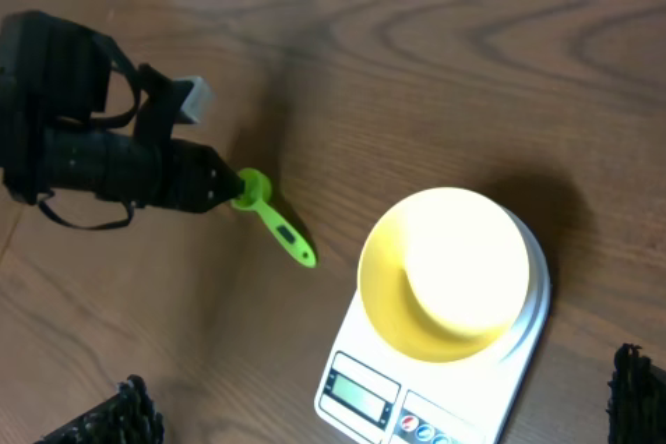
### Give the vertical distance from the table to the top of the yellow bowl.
It reaches 3.1in.

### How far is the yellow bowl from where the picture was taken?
About 13.3in.

